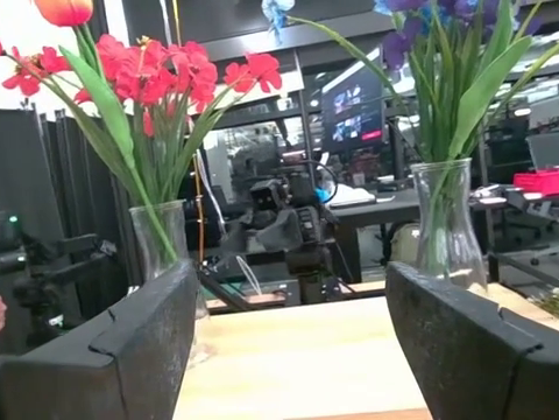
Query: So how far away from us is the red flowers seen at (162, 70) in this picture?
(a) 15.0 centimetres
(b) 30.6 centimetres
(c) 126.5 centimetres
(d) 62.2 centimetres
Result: (b)
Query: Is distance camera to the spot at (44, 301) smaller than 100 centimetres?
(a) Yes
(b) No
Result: (a)
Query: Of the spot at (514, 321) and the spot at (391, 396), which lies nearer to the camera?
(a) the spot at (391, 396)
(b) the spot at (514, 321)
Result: (b)
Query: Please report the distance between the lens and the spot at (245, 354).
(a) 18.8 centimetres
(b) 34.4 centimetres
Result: (b)
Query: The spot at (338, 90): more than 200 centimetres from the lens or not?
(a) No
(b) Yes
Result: (a)
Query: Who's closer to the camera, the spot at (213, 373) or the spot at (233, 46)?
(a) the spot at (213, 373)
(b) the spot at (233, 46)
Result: (a)
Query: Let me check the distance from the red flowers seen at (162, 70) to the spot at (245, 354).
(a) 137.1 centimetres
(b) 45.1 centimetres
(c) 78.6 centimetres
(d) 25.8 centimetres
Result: (d)
